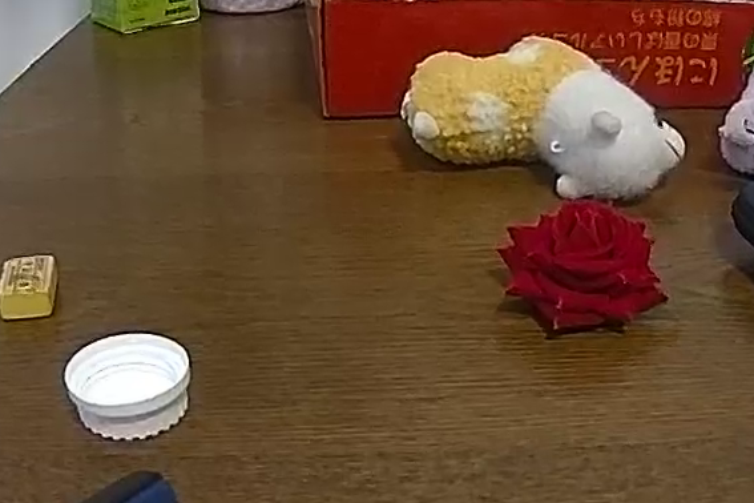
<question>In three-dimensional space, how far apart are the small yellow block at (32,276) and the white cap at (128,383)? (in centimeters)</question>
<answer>9.9cm</answer>
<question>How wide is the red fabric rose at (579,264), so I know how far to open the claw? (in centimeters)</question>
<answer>5.7cm</answer>
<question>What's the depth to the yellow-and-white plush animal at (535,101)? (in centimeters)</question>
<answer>48.8cm</answer>
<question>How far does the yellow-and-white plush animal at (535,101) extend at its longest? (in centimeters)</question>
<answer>13.9cm</answer>
